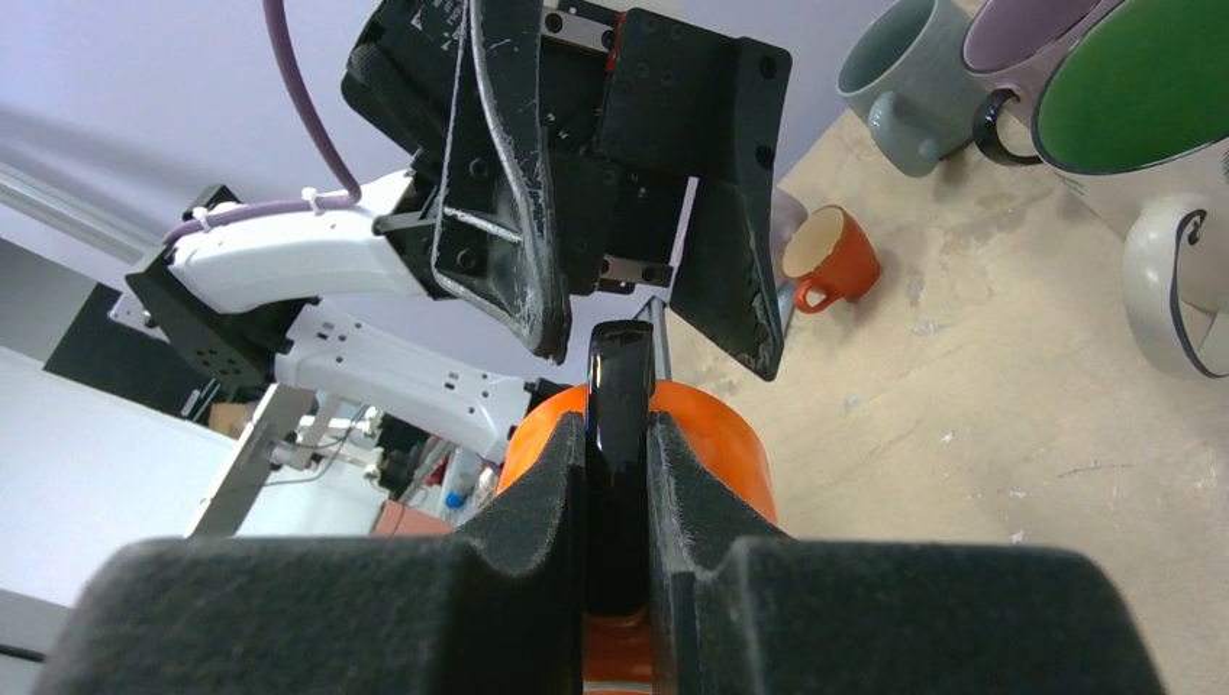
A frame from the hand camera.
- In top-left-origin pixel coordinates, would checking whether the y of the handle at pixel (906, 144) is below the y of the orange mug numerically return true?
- Yes.
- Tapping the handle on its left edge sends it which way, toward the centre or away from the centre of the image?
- Away from the centre.
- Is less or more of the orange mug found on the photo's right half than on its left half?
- More.
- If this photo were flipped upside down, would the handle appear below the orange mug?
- Yes.
